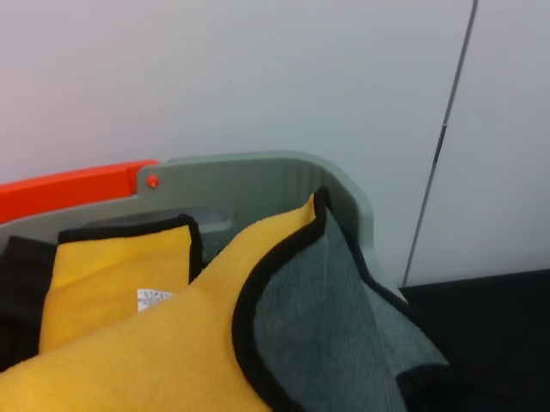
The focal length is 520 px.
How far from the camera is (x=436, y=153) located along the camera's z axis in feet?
1.535

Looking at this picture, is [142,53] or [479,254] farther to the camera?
[479,254]

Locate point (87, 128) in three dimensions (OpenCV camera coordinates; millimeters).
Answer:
(-132, -58, 384)

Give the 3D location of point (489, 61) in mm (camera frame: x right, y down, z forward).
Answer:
(174, -117, 419)

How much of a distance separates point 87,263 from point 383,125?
0.840 feet

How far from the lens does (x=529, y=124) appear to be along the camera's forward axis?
466mm

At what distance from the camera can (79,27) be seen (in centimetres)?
33.9

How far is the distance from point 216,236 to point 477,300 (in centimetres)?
30.2

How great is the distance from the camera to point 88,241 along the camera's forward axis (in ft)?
1.178

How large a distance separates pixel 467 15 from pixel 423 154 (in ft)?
0.402

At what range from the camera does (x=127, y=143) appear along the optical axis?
1.307ft

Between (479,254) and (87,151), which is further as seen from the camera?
(479,254)

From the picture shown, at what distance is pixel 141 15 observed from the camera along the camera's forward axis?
13.44 inches

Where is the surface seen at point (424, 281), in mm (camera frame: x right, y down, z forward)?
(171, 81, 582)

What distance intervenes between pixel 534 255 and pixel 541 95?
211 mm

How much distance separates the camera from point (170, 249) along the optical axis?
0.369 meters

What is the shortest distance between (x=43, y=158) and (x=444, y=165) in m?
0.339

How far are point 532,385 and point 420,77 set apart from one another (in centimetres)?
28.9

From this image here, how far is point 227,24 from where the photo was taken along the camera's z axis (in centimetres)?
35.7

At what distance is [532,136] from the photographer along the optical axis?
0.475 meters

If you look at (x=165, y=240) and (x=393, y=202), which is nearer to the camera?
(x=165, y=240)
